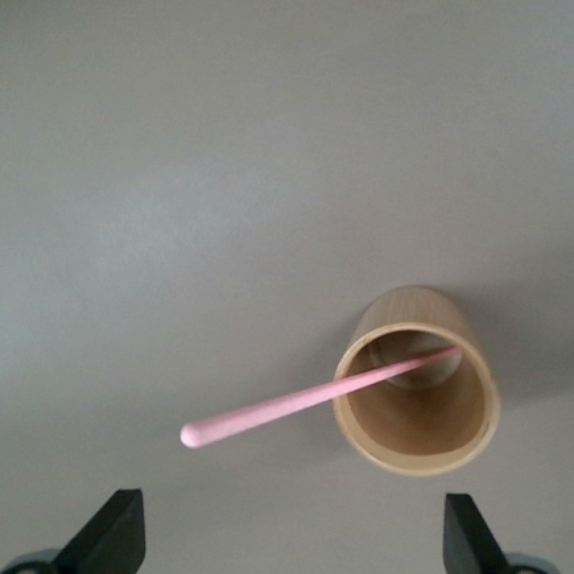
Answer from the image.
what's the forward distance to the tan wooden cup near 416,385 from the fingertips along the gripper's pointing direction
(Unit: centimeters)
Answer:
19.7
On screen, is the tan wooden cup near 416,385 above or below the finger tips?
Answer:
above
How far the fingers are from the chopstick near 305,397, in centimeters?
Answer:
6.9
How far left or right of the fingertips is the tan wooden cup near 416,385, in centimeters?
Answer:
right: 7.1
